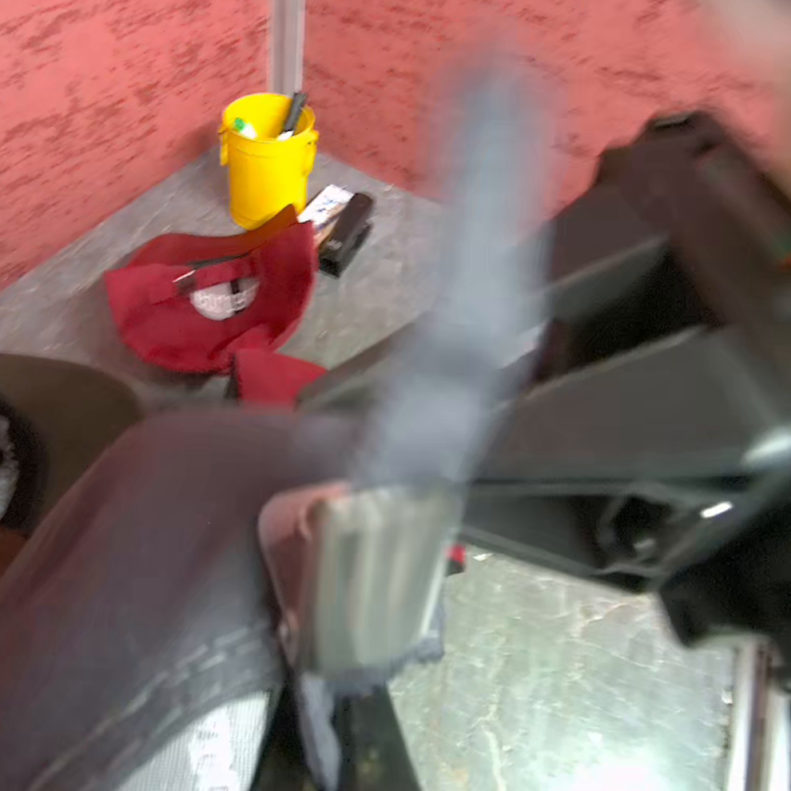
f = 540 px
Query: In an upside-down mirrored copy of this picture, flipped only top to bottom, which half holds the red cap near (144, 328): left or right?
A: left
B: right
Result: A
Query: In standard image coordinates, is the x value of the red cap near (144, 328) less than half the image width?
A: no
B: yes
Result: B
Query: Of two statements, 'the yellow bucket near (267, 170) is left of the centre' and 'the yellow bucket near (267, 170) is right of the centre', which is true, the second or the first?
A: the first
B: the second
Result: A
